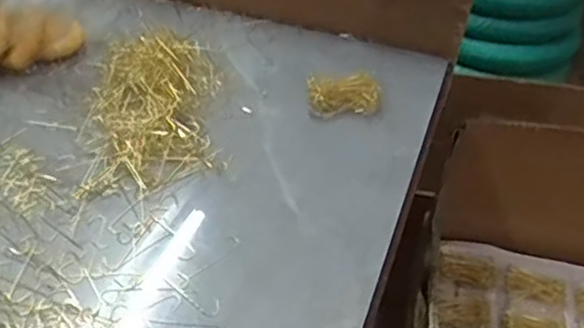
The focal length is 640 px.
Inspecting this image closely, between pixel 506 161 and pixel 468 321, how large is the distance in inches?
7.80

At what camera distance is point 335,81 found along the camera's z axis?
25.51 inches

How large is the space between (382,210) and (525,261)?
391mm

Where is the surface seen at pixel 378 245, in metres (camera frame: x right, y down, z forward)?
(0.070, 0.066, 0.517)

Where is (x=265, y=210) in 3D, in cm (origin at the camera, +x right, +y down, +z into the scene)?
(-2.2, 3.8, 53.2)

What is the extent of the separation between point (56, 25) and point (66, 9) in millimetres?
21

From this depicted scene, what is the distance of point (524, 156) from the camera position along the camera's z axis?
0.77 m

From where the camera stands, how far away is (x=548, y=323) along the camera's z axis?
76.6 centimetres

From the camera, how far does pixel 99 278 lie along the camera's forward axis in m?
0.48

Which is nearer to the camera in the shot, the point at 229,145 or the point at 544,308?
the point at 229,145

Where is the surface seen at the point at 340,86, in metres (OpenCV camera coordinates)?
(0.048, -0.078, 0.642)

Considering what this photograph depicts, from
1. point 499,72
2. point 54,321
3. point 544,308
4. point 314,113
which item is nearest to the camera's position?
point 54,321

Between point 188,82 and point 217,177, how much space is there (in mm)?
118

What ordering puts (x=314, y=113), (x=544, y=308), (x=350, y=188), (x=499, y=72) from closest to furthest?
(x=350, y=188) → (x=314, y=113) → (x=544, y=308) → (x=499, y=72)

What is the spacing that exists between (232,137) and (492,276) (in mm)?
407

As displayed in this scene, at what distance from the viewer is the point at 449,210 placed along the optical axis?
84.9 cm

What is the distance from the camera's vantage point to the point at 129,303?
1.499ft

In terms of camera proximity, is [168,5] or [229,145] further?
[168,5]

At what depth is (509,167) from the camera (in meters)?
0.79

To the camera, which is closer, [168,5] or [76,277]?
[76,277]

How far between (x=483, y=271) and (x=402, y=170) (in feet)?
0.95

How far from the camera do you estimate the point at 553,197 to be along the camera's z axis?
802 millimetres

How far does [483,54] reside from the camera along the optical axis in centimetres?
172.6
